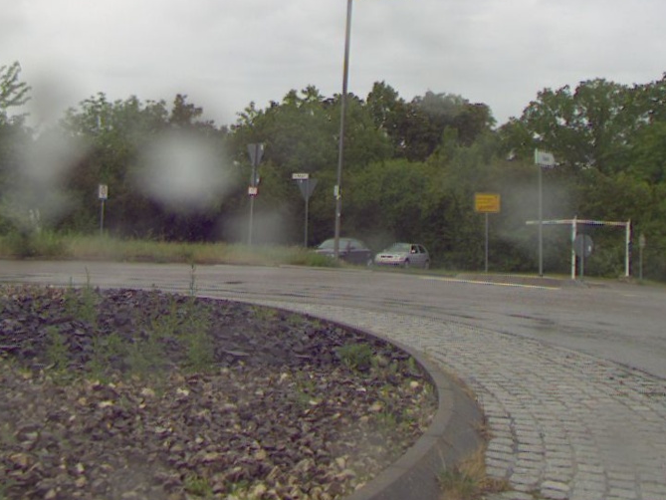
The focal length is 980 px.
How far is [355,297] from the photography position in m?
14.5

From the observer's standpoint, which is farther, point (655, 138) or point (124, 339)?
point (655, 138)

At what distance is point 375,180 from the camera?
57277 millimetres

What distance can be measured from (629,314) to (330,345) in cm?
621

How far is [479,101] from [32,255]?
62602 mm

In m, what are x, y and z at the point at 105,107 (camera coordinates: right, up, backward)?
(-17.33, 10.35, -72.29)

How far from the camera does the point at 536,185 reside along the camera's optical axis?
58062mm

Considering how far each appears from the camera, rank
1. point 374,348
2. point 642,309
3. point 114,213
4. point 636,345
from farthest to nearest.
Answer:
point 114,213, point 642,309, point 636,345, point 374,348

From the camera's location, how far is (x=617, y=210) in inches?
1837

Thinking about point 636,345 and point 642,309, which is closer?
point 636,345

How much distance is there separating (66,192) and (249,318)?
156 feet

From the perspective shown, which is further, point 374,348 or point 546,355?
point 546,355

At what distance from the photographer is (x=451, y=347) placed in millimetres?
9739

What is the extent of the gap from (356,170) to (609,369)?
49929 millimetres

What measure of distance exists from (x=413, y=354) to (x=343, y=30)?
921 inches

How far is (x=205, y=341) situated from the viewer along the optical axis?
772 centimetres

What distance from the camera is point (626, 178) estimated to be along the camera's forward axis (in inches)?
2260

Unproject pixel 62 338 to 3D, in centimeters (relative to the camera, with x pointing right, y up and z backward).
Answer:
(-214, -68, -760)

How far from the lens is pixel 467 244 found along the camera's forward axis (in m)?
56.2

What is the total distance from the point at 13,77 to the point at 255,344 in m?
30.3

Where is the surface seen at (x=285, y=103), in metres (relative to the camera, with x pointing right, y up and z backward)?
(-3.84, 11.05, -76.72)

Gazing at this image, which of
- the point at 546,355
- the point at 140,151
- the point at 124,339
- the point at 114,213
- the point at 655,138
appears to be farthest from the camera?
the point at 655,138

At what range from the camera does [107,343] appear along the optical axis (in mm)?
7887
